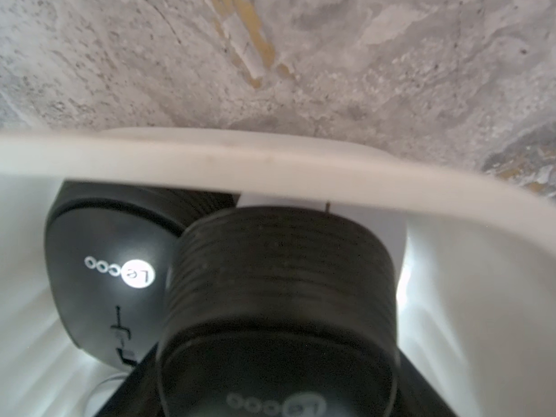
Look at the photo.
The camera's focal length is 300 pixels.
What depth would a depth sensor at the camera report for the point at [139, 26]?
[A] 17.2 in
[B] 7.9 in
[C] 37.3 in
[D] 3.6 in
[D] 3.6 in
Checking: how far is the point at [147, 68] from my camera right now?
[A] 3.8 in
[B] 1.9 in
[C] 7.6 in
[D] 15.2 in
[A] 3.8 in
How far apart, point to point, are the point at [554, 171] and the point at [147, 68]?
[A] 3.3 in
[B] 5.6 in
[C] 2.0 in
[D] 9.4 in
[B] 5.6 in
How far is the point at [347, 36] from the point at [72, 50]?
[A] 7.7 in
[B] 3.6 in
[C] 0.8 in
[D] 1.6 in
[B] 3.6 in
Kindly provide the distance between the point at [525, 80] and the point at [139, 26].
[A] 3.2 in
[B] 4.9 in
[B] 4.9 in
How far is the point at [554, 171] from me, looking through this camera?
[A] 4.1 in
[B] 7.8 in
[A] 4.1 in
